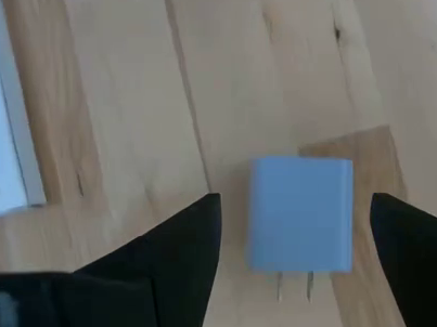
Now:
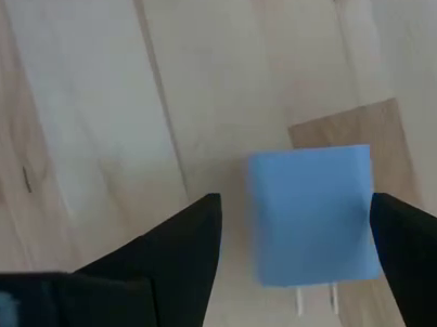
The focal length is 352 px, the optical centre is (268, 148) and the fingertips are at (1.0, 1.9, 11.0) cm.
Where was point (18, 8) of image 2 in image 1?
[84, 47]
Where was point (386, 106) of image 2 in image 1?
[381, 131]
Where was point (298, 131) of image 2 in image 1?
[306, 150]
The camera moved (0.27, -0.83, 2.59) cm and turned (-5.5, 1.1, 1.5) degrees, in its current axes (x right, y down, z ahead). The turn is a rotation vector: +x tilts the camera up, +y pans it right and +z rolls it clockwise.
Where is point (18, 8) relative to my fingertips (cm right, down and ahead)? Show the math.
In image 1: (84, 47)
Lens distortion: small
Corrected for the turn = (84, 47) rotated by (5.5, -1.1, -1.5) degrees = (66, 13)
Parallax in x = 66 - 18 = 48 px
Pixels from centre = 66 - 268 = -202 px
Depth = (focal length · move right - pixels from centre · move ahead) / parallax = (352 · 0.27 - (-202) · 2.59) / 48 = (95.04 - (-523.18)) / 48 = 618.22 / 48 = 12.9 cm
Right of the camera ≈ -9.3 cm
Down from the camera ≈ -5.2 cm
Offset = (right, down, depth) - fingertips = (-9.3, -5.2, 12.9) - (1.0, 1.9, 11.0) = (-10.3, -7.1, 1.9) cm
Would closing now pinch that exact spot? no
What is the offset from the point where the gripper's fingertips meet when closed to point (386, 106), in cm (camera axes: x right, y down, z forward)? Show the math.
In image 1: (381, 131)
Lens distortion: small
Corrected for the turn = (381, 131) rotated by (5.5, -1.1, -1.5) degrees = (374, 94)
Parallax in x = 374 - 386 = -12 px
Pixels from centre = 374 - 268 = 106 px
Depth = (focal length · move right - pixels from centre · move ahead) / parallax = (352 · 0.27 - 106 · 2.59) / (-12) = (95.04 - 274.54) / (-12) = -179.5 / (-12) = 15.0 cm
Right of the camera = (x - centre x) · depth / focal length = (386 - 268) · 15.0 / 352 = 5.0 cm
Down from the camera = (y - centre y) · depth / focal length = (106 - 148) · 15.0 / 352 = -1.8 cm
Offset = (right, down, depth) - fingertips = (5.0, -1.8, 15.0) - (1.0, 1.9, 11.0) = (4.0, -3.7, 4.0) cm
Would closing now pinch that exact spot? no
